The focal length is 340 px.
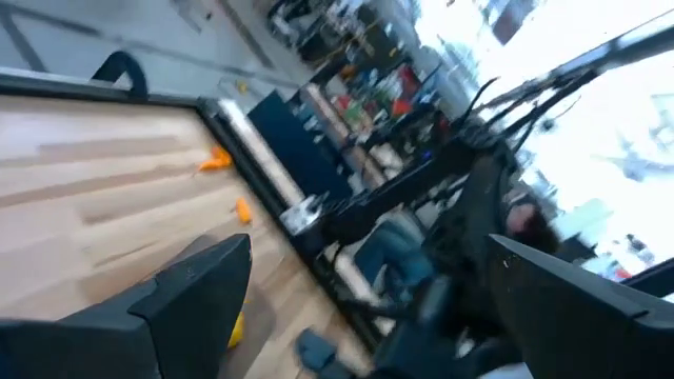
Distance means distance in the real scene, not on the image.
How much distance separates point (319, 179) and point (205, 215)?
1.16m

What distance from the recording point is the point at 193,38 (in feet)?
10.38

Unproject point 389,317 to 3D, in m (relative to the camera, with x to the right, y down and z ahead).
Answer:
(0.099, 0.247, 0.674)

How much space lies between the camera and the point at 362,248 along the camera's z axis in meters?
2.14

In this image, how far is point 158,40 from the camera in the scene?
2647mm

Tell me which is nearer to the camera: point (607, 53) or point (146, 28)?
point (607, 53)

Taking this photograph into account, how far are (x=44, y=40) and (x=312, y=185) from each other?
1.56 metres

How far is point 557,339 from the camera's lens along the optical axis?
2.95 inches

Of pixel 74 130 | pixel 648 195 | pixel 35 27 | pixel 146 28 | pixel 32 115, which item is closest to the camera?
pixel 32 115

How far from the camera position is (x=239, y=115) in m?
0.84

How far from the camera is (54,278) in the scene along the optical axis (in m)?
0.32

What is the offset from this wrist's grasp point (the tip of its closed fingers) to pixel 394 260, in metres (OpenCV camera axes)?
(0.338, 0.409, 2.038)

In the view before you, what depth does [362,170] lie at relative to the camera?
1677 millimetres

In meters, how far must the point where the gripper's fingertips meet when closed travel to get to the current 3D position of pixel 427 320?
0.21

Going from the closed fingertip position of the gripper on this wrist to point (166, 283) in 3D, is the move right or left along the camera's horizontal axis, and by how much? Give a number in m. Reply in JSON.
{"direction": "left", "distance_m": 0.046}

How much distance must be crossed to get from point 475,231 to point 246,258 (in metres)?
0.31

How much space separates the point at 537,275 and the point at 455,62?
4.93 metres

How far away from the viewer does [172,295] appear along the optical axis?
6.6cm

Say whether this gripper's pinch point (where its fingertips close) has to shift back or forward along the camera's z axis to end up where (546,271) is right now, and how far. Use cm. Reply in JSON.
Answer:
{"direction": "back", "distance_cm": 3.1}

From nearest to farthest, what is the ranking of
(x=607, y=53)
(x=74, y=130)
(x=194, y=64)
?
(x=74, y=130)
(x=607, y=53)
(x=194, y=64)

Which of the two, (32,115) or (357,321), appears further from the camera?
(357,321)

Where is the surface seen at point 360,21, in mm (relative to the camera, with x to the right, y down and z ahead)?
(311, -2459, 4885)

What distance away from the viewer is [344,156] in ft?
5.62

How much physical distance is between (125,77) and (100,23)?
7.183ft

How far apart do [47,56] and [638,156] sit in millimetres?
5248

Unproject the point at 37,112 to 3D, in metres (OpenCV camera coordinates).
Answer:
(-0.369, -0.098, 0.413)

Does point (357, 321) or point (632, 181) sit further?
point (632, 181)
